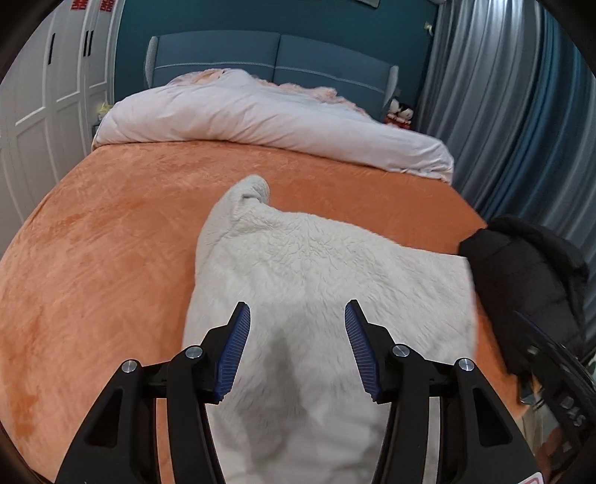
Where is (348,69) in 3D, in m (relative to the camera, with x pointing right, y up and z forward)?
(0.356, 1.335, 1.292)

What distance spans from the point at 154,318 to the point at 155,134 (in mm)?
772

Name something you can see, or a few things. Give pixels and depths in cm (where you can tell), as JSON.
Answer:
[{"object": "white fleece garment", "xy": [317, 260], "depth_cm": 17.9}, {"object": "white duvet", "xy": [261, 111], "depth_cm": 70.2}, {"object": "blue headboard", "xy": [279, 56], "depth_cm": 117.6}, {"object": "black padded jacket", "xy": [522, 283]}, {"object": "orange bed sheet", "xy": [112, 242], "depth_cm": 33.8}]

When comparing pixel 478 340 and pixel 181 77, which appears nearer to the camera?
pixel 478 340

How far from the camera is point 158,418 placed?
0.17 meters

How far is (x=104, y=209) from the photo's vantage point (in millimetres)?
394

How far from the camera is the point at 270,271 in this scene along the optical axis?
17.5 centimetres

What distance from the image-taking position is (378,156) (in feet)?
2.72

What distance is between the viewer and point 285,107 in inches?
28.39

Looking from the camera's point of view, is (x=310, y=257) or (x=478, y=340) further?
(x=478, y=340)

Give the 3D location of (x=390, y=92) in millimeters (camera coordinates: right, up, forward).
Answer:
(732, 1267, 1432)

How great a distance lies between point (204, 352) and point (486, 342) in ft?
1.66

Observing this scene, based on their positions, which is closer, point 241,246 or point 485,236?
point 241,246

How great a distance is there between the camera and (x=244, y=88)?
2.631 feet

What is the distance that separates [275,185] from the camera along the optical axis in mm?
580

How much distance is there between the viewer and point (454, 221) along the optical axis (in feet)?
2.23

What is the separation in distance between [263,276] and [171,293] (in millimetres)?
215

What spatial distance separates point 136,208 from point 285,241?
1.431ft
